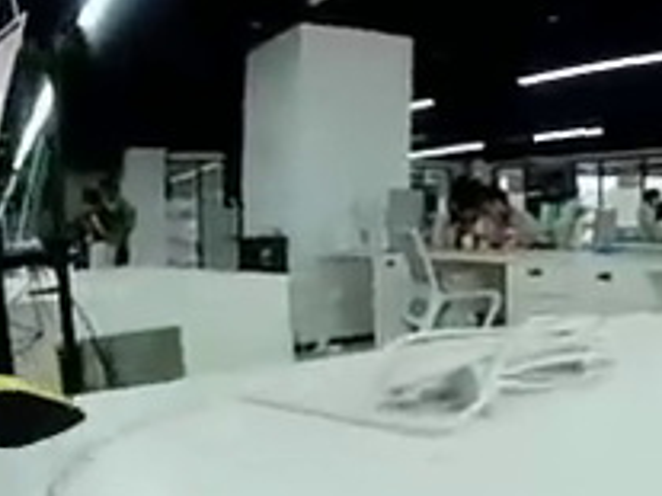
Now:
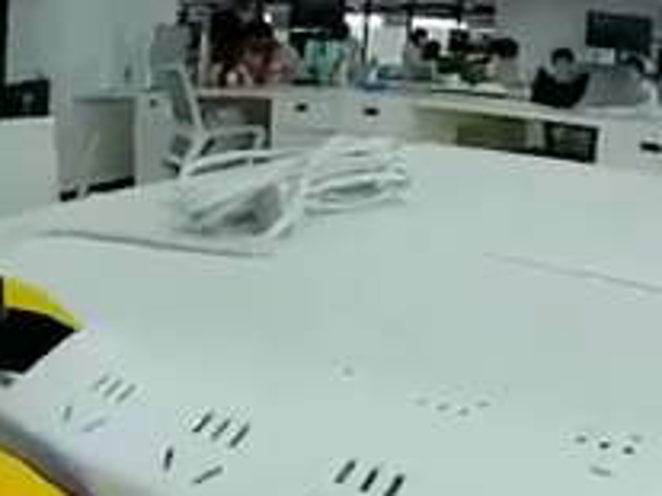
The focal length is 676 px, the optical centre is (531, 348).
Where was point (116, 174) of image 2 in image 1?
[357, 330]
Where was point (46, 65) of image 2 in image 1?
[283, 222]
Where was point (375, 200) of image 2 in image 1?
[580, 379]
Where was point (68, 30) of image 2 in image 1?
[303, 189]
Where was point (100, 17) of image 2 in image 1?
[334, 179]
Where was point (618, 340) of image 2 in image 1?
out of view
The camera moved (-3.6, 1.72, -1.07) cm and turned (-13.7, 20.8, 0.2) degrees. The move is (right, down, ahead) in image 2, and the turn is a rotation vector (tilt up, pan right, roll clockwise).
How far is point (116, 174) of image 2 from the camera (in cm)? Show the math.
Match in image 1: (357, 330)
Lens distortion: too large to triangulate
Depth by eye ≈ 384.6 cm
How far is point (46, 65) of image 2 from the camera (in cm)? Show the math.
Match in image 1: (283, 222)
Lens distortion: too large to triangulate
Depth by eye ≈ 334.3 cm
